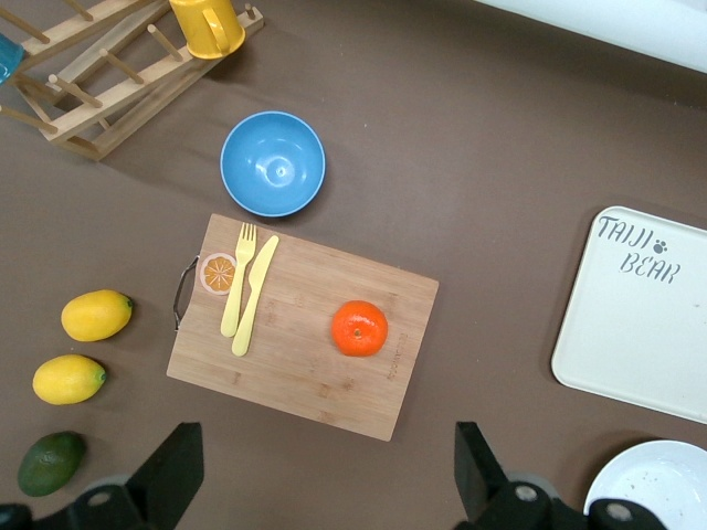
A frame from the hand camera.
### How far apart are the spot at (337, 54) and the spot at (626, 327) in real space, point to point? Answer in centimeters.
roughly 56.5 cm

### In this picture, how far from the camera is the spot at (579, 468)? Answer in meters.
The spot at (579, 468) sits about 0.618 m away.

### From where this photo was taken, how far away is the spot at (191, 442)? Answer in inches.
Its depth is about 5.5 in.

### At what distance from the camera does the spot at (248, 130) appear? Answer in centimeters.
The camera is 55.5 cm from the spot at (248, 130).

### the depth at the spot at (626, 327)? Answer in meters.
Maybe 0.608 m.

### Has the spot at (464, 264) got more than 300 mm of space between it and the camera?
yes

